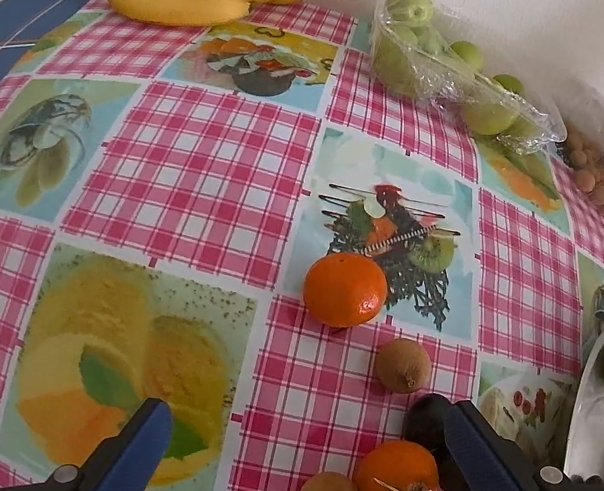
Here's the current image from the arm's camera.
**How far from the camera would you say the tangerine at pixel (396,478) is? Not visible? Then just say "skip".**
~111 millimeters.

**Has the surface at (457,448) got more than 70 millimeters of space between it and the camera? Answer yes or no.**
Yes.

